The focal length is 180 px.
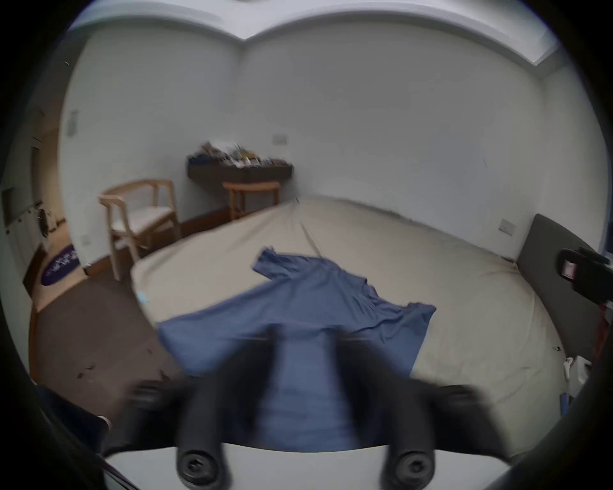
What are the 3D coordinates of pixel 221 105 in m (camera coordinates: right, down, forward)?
(-0.974, -1.603, 1.516)

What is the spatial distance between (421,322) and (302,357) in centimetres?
32.2

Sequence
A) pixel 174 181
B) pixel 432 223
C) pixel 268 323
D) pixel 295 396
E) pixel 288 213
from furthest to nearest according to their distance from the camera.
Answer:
pixel 174 181 → pixel 432 223 → pixel 288 213 → pixel 268 323 → pixel 295 396

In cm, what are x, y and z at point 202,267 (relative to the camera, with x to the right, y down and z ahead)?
(-33.5, 6.8, 52.3)

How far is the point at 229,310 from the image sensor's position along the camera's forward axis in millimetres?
396

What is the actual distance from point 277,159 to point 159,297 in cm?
160.1

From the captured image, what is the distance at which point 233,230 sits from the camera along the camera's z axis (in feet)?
2.532

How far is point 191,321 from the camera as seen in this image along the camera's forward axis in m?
0.345

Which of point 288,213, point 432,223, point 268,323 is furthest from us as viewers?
point 432,223

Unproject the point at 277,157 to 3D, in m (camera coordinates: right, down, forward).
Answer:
(-0.289, -0.884, 1.668)

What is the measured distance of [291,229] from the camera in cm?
84.8

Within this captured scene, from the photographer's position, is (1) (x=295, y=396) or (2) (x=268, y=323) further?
(2) (x=268, y=323)

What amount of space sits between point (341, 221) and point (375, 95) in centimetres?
109.5

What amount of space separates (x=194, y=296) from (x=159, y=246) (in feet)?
5.021

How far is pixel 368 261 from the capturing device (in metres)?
0.665

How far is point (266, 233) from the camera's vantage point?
0.776 m

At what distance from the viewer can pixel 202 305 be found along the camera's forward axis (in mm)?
391

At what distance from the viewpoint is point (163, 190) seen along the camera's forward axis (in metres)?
1.252

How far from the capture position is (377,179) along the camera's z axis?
1.310m

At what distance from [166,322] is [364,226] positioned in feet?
3.248

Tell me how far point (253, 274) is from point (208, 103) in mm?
2052

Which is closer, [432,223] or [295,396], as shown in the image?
[295,396]

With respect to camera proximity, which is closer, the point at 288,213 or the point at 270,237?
the point at 270,237
